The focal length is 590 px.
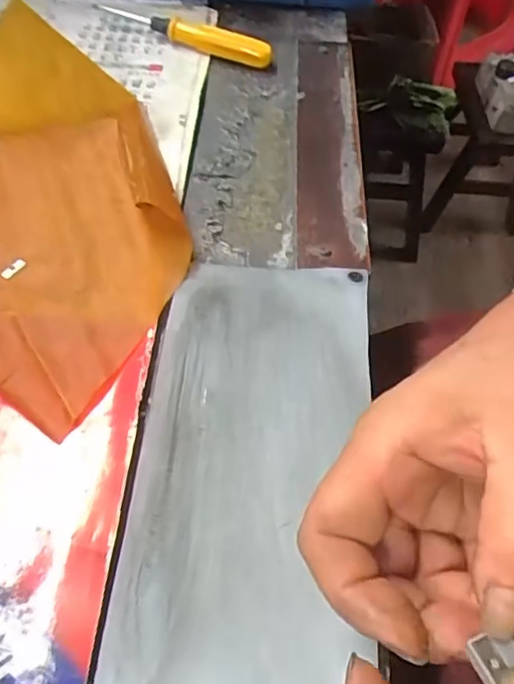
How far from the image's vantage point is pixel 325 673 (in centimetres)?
19.6

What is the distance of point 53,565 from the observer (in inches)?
8.57

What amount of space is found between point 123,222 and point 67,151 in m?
0.072

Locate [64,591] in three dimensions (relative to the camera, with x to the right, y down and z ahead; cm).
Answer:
(-6.9, 8.9, 21.2)

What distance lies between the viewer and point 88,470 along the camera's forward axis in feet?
0.778

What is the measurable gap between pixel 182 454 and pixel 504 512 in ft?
0.411

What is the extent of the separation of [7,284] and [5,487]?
0.336ft

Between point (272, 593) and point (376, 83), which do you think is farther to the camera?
point (376, 83)

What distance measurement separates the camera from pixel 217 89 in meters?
0.379

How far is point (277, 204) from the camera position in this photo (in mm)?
322

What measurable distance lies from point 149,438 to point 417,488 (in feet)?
0.372

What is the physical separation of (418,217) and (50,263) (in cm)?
99.3

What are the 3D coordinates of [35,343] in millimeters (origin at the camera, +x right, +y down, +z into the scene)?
(-99, 1, 265)

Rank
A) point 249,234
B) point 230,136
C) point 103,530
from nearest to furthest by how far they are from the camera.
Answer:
1. point 103,530
2. point 249,234
3. point 230,136

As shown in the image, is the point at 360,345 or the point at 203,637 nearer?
the point at 203,637

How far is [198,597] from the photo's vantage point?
0.206m

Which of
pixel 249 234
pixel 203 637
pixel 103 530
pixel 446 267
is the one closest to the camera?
pixel 203 637

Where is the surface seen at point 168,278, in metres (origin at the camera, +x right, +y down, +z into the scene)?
(-0.043, -0.031, 0.282)

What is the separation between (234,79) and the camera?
1.257ft

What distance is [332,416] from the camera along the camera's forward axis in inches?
9.65

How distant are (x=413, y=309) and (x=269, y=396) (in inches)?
38.11

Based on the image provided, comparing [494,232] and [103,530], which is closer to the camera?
[103,530]

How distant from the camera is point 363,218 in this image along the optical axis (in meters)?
0.316
